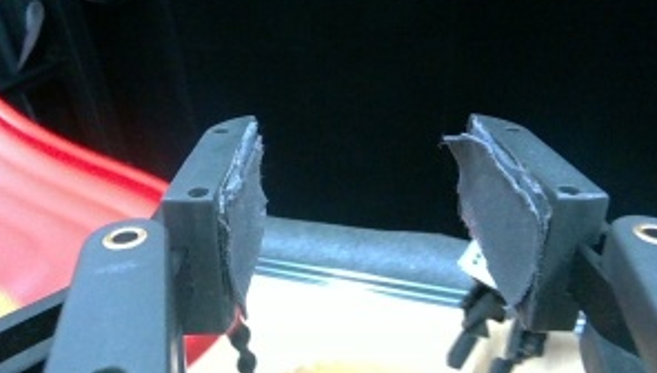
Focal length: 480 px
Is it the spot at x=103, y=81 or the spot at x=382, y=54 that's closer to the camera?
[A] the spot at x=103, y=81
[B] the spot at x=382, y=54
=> B
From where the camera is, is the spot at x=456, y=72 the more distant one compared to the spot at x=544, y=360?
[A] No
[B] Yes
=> B
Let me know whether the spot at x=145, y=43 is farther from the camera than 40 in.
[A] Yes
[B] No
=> A
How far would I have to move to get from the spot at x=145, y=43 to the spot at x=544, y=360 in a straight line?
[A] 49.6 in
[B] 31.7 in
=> A
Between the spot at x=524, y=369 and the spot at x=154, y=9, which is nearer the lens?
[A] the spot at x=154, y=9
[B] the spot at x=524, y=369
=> B
